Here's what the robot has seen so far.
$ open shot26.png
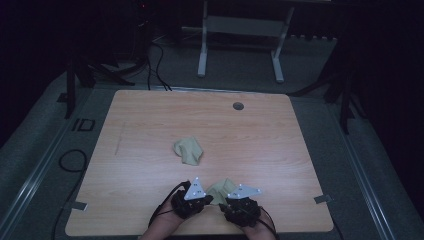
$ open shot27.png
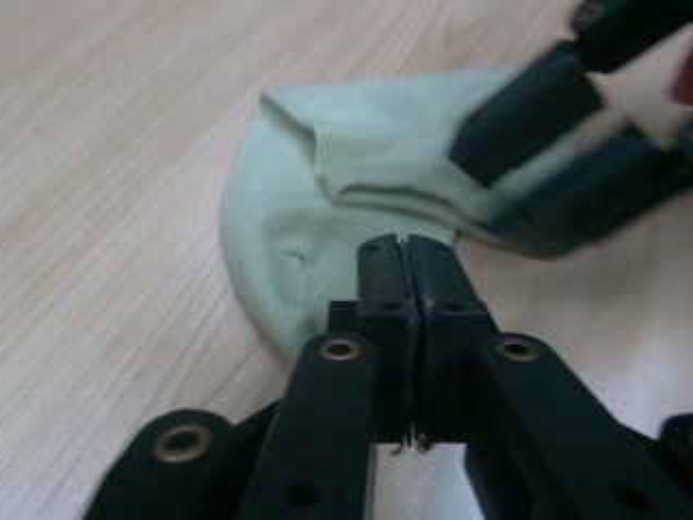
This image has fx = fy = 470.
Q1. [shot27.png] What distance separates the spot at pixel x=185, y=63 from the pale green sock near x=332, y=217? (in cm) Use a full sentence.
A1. A straight line from the spot at pixel x=185, y=63 to the pale green sock near x=332, y=217 would be 10.9 cm long.

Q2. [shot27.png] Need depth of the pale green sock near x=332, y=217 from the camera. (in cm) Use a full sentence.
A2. Looking through the camera, the pale green sock near x=332, y=217 is about 12.9 cm away.

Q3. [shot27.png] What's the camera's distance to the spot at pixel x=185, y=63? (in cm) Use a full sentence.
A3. The spot at pixel x=185, y=63 is at a depth of 18.9 cm.

